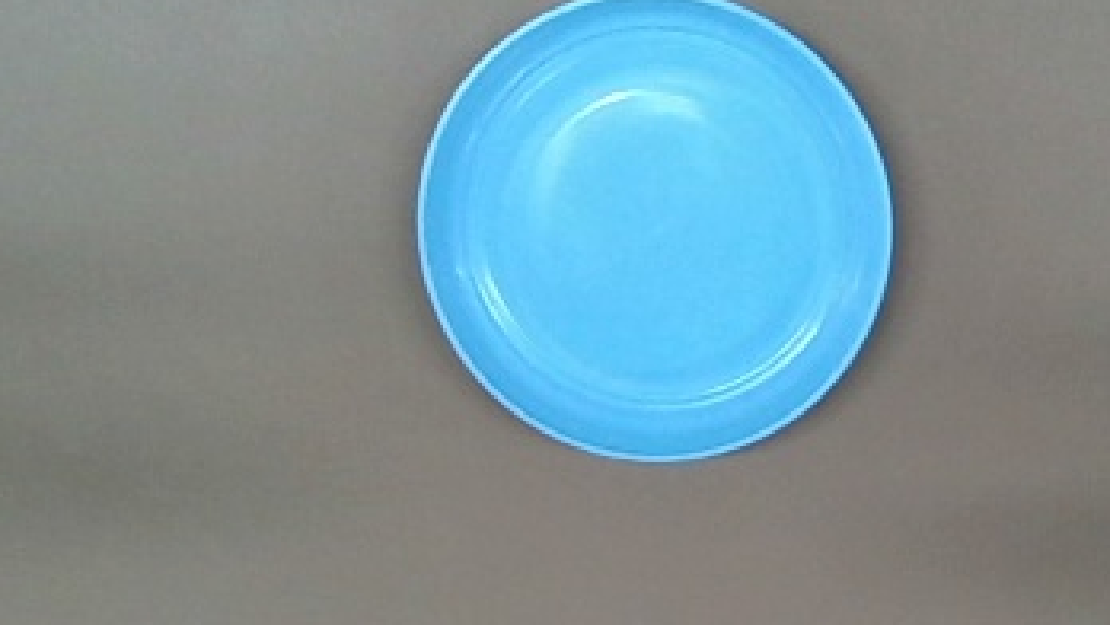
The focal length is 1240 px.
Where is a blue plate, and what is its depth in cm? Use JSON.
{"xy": [655, 202], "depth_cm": 53.2}
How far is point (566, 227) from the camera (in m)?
0.536
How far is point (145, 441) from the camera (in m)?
0.578
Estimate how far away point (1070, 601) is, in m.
0.572
